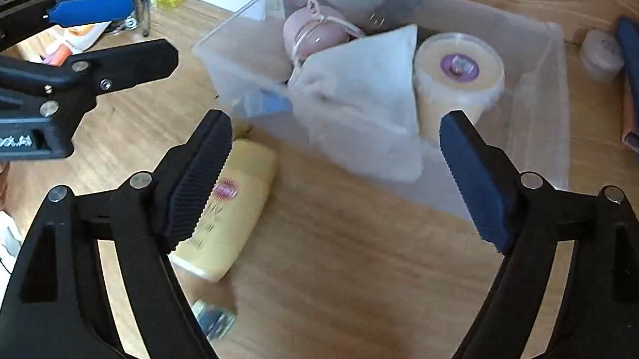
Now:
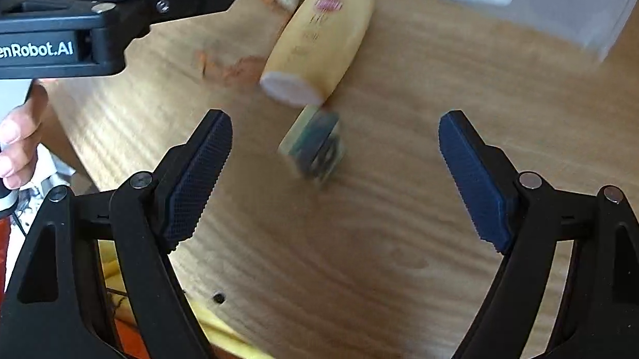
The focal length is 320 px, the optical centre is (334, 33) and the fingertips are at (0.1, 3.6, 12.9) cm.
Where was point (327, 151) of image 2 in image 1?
[217, 329]
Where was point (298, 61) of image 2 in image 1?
[192, 252]
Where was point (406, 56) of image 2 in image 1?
[299, 238]
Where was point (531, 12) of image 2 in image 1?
[435, 191]
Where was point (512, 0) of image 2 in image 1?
[418, 177]
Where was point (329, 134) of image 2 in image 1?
[217, 320]
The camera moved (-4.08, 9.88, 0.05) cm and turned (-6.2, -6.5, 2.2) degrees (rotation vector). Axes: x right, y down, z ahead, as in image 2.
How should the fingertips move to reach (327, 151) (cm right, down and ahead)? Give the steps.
Match in image 1: (217, 329)
Lens distortion: too large to triangulate
Depth ≈ 13.0 cm
Right of the camera ≈ -0.3 cm
Down from the camera ≈ 5.0 cm
Offset = (right, down, depth) - fingertips = (-0.3, 5.0, 13.0) - (0.1, 3.6, 12.9) = (-0.4, 1.4, 0.1) cm
If I closed now, would that point be between the fingertips? maybe
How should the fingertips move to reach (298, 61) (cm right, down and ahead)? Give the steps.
Match in image 1: (192, 252)
Lens distortion: too large to triangulate
Depth ≈ 16.1 cm
Right of the camera = (x - centre x) · depth / focal length = (298 - 334) · 16.1 / 320 = -1.8 cm
Down from the camera = (y - centre y) · depth / focal length = (61 - 33) · 16.1 / 320 = 1.4 cm
Offset = (right, down, depth) - fingertips = (-1.8, 1.4, 16.1) - (0.1, 3.6, 12.9) = (-1.9, -2.2, 3.2) cm
If I closed now, would that point be between the fingertips? no
